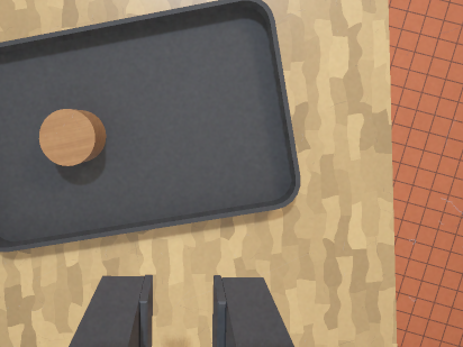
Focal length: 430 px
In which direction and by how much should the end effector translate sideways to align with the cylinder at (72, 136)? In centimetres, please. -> 6.5 centimetres to the left
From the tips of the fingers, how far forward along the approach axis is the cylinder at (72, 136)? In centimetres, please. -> About 12.2 centimetres
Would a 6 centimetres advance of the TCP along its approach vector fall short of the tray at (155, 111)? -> Yes
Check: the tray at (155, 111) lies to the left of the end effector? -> Yes
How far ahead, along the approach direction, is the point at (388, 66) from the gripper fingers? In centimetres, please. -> About 14.1 centimetres
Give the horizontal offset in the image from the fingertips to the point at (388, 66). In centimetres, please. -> 12.7 centimetres to the right
